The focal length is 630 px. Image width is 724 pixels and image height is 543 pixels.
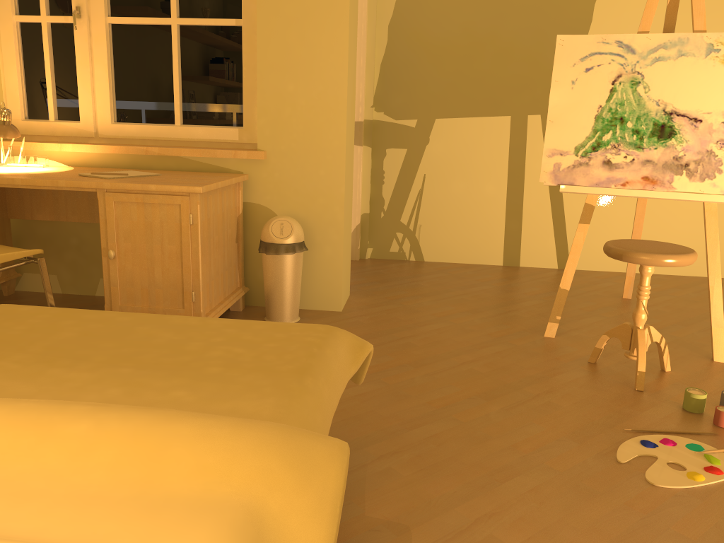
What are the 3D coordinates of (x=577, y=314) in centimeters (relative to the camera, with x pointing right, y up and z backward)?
(120, -24, -349)

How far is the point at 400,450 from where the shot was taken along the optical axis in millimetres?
1972

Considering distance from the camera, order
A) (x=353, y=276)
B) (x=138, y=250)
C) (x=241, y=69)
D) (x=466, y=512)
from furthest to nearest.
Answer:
(x=353, y=276), (x=241, y=69), (x=138, y=250), (x=466, y=512)

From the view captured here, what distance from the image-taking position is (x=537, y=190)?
14.7ft

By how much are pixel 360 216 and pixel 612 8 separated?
2.20m

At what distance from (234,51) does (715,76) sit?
2.31 m

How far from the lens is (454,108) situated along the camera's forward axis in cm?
443

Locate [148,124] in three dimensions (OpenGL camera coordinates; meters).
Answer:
(-1.16, 0.80, -3.41)

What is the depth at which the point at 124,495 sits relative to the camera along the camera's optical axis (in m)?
0.98

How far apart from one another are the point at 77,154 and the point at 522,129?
2.88 m

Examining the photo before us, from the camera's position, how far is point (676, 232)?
4.45m

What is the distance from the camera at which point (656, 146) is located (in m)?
2.85

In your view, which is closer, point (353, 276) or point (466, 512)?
point (466, 512)

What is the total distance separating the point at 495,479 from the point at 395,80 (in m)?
3.26

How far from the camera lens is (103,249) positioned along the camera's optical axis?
8.96 feet

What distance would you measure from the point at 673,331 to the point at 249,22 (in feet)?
8.87

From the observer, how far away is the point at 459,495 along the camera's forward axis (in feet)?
5.72

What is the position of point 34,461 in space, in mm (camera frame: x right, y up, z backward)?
(-541, -314, -1038)

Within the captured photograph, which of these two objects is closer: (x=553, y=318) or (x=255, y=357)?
(x=255, y=357)

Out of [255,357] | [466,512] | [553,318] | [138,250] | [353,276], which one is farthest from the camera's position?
[353,276]

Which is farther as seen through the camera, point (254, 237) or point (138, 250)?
point (254, 237)

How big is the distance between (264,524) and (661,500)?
1.29 meters

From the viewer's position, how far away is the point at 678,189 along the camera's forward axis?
2818 millimetres
